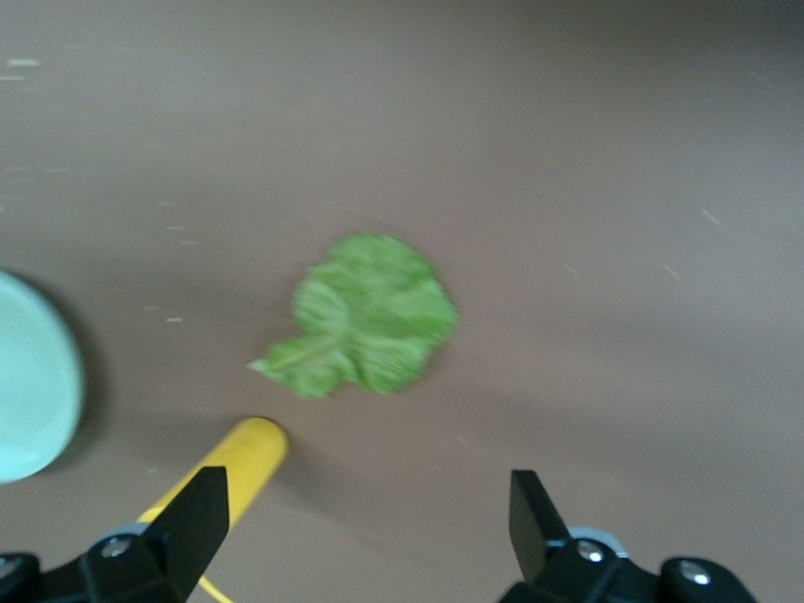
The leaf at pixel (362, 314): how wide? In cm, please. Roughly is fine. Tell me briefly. Approximately 11cm.
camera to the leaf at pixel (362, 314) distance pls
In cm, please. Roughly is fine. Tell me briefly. Its depth is about 38cm.
